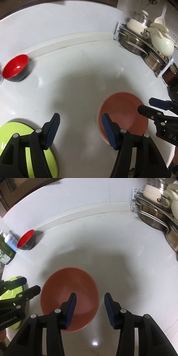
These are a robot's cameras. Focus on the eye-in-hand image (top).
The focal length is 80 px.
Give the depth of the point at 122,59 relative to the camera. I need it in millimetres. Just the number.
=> 389
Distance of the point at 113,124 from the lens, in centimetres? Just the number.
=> 8.7
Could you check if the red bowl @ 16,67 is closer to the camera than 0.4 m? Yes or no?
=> yes
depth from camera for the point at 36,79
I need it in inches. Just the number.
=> 10.0
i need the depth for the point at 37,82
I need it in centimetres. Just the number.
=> 24.9
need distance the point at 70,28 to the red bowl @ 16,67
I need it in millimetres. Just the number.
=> 297
